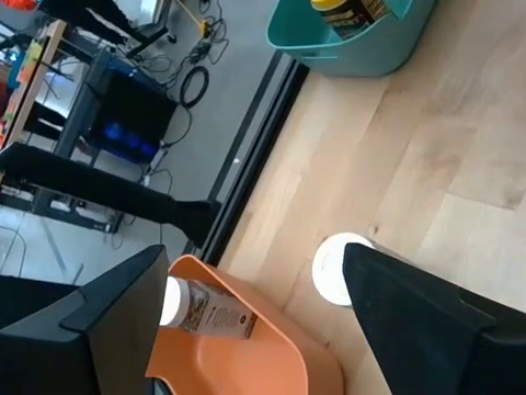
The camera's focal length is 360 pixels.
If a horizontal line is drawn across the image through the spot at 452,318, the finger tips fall above it.
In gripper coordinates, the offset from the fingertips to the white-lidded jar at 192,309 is 3.4 cm left, 14.9 cm down and 17.5 cm forward.
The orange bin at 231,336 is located 28.1 cm from the end effector's fingertips.
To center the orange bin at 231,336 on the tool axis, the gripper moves 0.4 cm right and 19.9 cm down.
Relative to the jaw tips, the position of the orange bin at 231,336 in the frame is lower.
